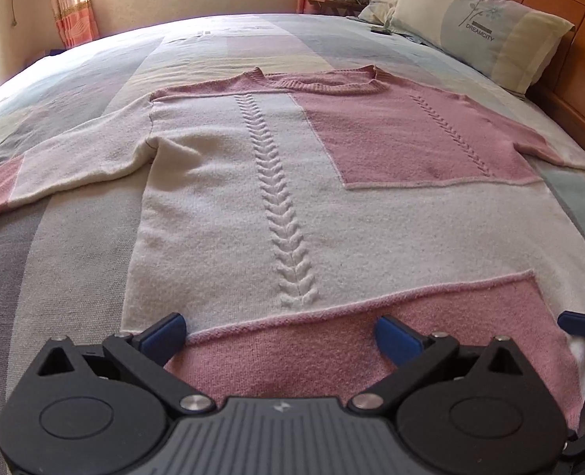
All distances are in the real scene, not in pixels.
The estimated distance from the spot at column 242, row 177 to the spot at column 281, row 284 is 10 cm.
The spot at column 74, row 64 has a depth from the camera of 57 cm.
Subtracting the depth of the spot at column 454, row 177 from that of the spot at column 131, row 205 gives -5 cm.
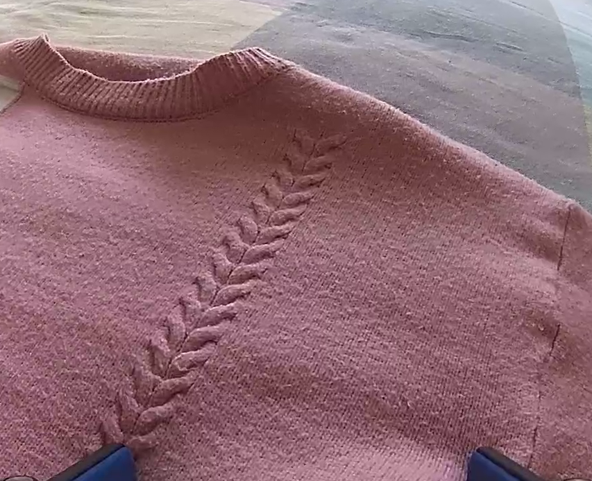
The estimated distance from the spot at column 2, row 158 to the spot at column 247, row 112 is 12 cm.
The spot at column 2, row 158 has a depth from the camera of 23 cm.
